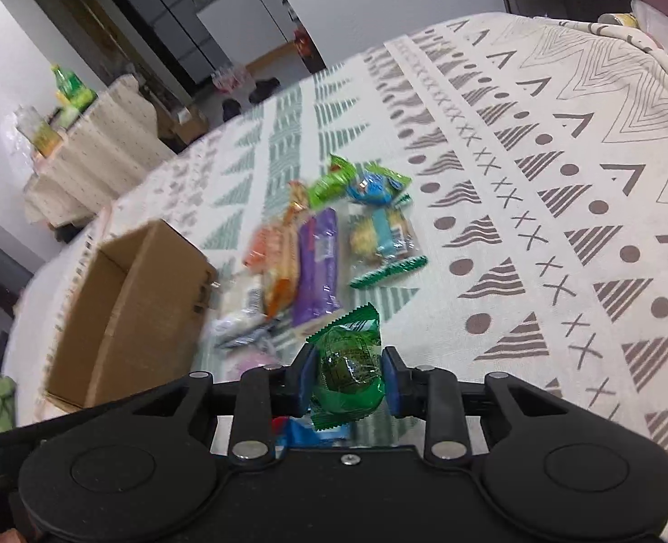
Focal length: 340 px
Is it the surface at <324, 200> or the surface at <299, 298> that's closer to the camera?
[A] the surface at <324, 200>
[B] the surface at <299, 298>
B
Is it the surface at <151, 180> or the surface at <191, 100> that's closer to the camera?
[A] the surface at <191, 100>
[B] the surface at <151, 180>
B
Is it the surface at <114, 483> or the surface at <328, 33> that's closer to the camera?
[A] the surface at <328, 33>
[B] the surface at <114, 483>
B
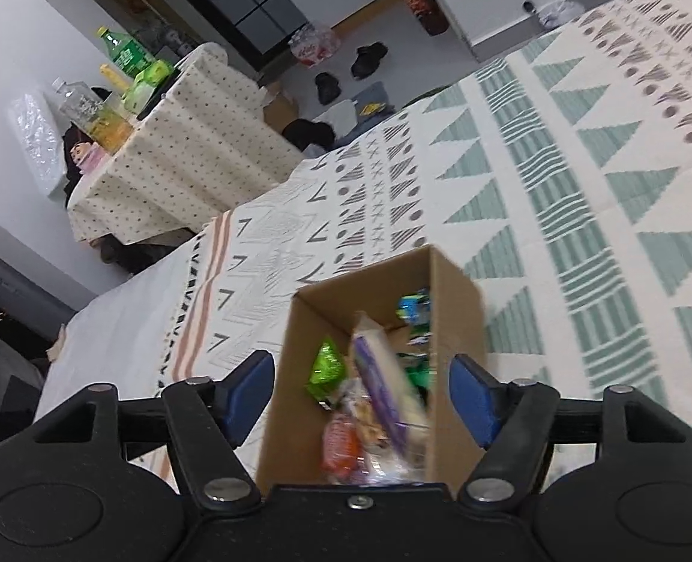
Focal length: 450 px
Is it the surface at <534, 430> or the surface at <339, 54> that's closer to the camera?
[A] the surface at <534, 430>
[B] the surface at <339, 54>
A
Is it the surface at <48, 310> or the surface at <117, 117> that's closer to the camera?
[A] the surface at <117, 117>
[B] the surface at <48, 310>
A
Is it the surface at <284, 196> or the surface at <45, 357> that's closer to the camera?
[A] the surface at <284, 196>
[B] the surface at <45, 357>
A
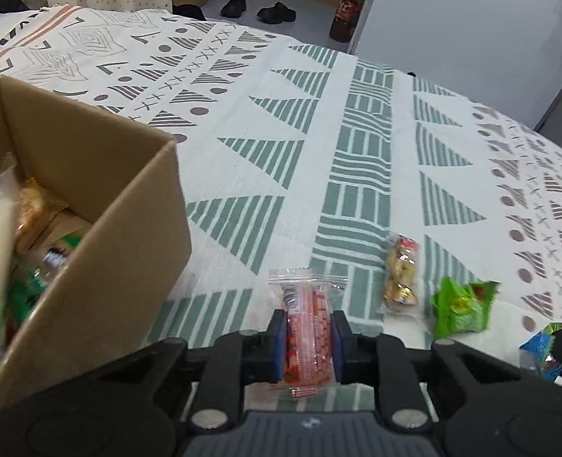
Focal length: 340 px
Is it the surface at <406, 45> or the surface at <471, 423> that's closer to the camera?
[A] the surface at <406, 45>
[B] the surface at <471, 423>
B
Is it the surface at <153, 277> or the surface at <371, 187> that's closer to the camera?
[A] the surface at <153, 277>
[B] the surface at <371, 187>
A
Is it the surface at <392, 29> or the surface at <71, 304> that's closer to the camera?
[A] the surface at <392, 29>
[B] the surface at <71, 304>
B
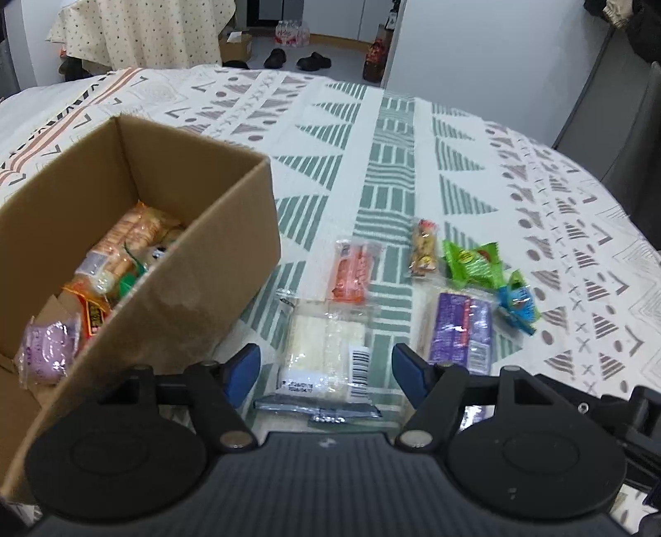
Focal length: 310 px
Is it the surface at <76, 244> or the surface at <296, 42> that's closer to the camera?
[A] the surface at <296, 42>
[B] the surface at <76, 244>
B
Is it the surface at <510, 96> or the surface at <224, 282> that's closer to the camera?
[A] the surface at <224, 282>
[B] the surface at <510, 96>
A
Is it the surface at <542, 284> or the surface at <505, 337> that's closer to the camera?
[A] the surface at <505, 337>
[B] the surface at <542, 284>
A
